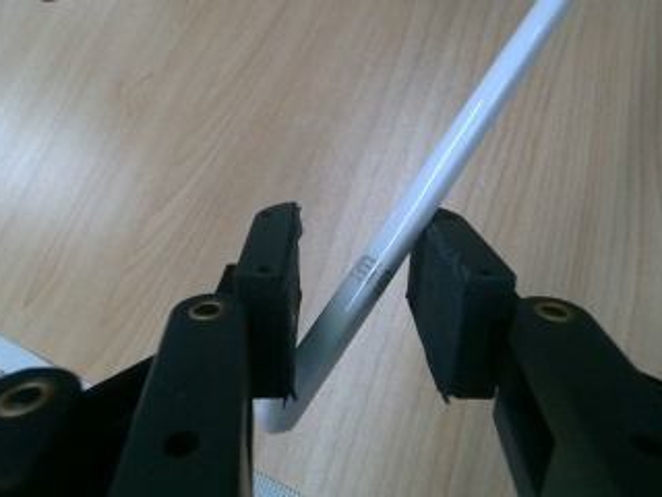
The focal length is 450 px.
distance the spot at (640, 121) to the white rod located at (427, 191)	149 millimetres.
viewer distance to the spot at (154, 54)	283 millimetres.
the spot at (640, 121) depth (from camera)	191 millimetres.
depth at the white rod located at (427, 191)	100 millimetres.
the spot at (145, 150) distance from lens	258 millimetres.
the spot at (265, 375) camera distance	84 millimetres.
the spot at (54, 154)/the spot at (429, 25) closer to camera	The spot at (429, 25).
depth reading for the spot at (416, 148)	213 millimetres.
